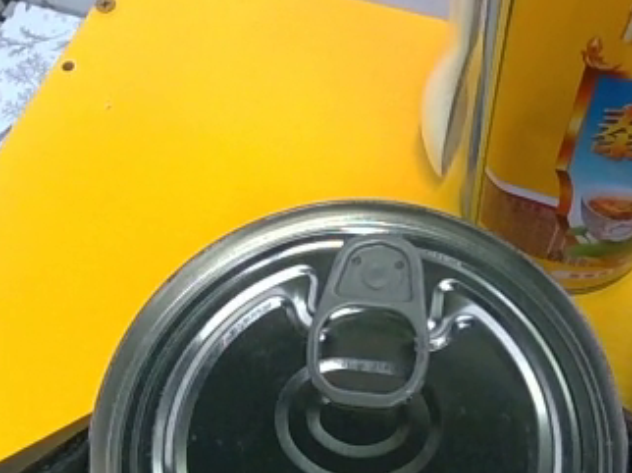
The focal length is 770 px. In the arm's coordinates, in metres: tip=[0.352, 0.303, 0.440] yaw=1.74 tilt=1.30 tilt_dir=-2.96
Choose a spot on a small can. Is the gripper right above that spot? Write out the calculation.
Small can: at (358, 432)
Where the gripper would land: (358, 410)
Gap right in the image ≈ 0.003 m
Gap up in the image ≈ -0.015 m
Image right, in the arm's axes = (cos(yaw), sin(yaw)) = (cos(1.74), sin(1.74)) = (-0.168, 0.986)
Image up, in the arm's axes = (-sin(yaw), cos(yaw)) = (-0.986, -0.168)
Move = gap right × image right + gap up × image up = 0.003 × (-0.168, 0.986) + (-0.015) × (-0.986, -0.168) = (0.014, 0.005) m
Goal = tip + move = (0.352, 0.303) + (0.014, 0.005) = (0.366, 0.308) m
Distance to move = √(0.014² + 0.005²) = 0.015 m
Lined up (within 0.02 m)? 0.015 < 0.02, so yes
